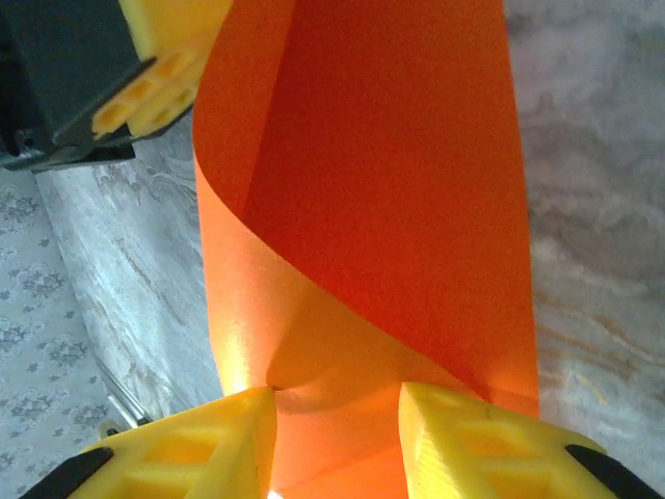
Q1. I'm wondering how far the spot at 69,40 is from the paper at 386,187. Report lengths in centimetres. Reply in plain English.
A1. Straight-line distance, the paper at 386,187 to the spot at 69,40: 9.2 centimetres.

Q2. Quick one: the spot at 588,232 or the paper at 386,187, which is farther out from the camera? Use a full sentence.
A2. In terms of distance to the camera, between the paper at 386,187 and the spot at 588,232 the larger belongs to the paper at 386,187.

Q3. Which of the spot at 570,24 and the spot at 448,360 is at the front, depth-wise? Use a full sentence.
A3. Comparing the spot at 570,24 with the spot at 448,360, the nearer to the camera is the spot at 570,24.

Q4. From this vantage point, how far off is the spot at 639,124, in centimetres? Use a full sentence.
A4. The distance between the lens and the spot at 639,124 is 7.3 centimetres.

